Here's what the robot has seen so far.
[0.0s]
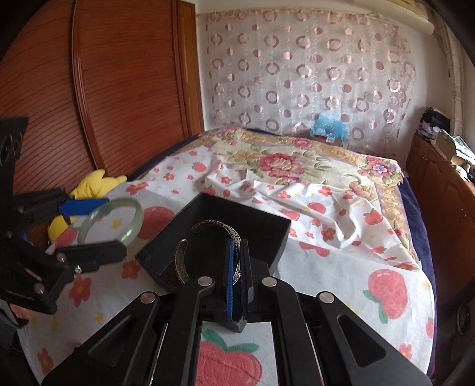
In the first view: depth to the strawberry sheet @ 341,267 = 0.201 m
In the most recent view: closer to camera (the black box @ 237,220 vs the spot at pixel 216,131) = the black box @ 237,220
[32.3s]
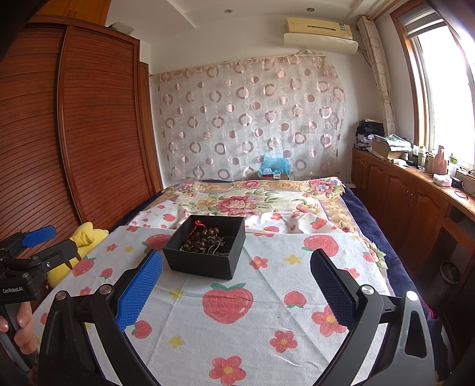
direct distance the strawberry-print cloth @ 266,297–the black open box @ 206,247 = 0.166 m
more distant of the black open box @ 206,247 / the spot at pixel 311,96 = the spot at pixel 311,96
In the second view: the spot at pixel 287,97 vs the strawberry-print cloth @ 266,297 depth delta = 1.522 m
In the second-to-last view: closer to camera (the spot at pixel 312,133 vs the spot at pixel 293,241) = the spot at pixel 293,241
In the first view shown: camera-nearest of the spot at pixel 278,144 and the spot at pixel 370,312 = the spot at pixel 370,312
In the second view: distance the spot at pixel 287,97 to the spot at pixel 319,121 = 0.443 m
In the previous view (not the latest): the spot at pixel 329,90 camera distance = 1.403 m
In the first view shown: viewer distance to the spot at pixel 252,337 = 0.148 m
